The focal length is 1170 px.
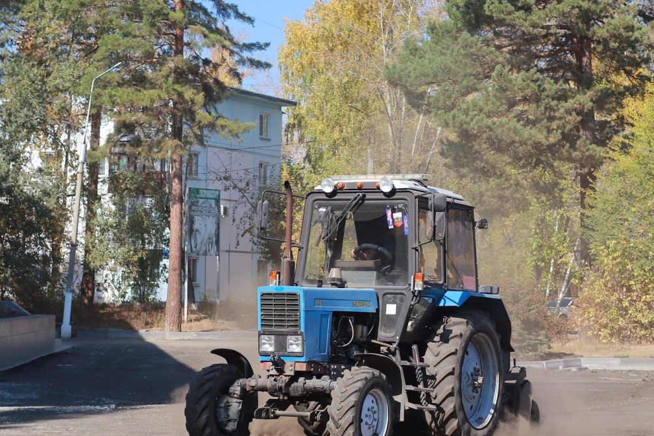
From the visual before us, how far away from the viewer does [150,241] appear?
46.0 m

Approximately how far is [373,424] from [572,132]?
25789mm

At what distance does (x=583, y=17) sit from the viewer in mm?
33164

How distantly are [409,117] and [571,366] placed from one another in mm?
23535

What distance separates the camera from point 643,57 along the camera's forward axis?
1350 inches

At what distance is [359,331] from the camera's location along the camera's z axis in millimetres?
11457

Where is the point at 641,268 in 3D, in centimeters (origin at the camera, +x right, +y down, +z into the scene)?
(817, 130, 2994)

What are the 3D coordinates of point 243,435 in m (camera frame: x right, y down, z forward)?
(-0.80, 2.11, 11.34)

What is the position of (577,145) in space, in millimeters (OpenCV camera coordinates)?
(7459, -2153, 34436)

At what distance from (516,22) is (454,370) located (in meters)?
23.4

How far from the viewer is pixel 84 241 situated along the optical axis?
44170mm

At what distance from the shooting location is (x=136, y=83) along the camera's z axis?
39.5 metres

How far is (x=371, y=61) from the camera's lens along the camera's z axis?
4826 cm

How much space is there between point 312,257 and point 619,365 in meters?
16.1

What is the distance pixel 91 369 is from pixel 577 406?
10676 mm

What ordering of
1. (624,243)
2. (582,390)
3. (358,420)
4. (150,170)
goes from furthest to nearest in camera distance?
(150,170)
(624,243)
(582,390)
(358,420)

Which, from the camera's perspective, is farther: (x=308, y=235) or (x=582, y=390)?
(x=582, y=390)

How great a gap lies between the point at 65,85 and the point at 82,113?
2066 millimetres

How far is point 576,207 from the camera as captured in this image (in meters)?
34.9

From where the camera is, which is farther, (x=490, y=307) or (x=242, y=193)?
(x=242, y=193)

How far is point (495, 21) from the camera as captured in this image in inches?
1353

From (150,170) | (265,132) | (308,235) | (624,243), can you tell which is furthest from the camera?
(265,132)

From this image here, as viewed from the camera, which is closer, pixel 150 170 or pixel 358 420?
pixel 358 420
